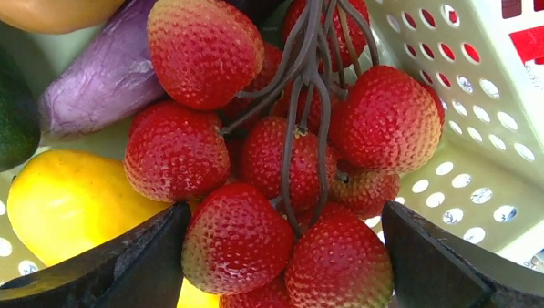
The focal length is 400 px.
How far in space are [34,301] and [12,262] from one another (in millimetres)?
136

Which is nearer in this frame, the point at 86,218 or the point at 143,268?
the point at 143,268

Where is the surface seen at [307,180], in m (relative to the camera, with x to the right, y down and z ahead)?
(0.013, 0.010, 0.139)

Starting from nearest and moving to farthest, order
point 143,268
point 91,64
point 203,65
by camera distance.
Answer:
1. point 143,268
2. point 203,65
3. point 91,64

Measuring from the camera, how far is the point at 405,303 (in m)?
0.118

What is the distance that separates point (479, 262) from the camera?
0.272 ft

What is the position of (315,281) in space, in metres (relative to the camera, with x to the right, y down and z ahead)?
(0.014, 0.040, 0.122)

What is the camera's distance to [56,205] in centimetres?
15.1

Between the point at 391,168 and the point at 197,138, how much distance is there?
0.070m

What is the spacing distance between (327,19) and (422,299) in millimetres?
92

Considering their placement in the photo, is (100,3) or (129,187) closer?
(100,3)

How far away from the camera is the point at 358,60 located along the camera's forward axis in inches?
6.62

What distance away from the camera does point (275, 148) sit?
0.450ft

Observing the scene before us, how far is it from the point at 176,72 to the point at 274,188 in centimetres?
5.0

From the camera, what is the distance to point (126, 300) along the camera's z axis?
9.1 cm

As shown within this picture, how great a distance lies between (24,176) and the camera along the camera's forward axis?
0.516ft

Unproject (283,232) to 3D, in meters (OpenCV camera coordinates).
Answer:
(0.004, 0.026, 0.129)

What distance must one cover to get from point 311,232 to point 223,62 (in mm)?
62

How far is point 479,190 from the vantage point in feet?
0.567

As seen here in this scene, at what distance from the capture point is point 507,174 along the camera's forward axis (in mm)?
166

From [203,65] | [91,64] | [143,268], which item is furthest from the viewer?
[91,64]

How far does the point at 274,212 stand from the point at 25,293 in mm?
78

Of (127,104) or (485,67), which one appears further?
(127,104)
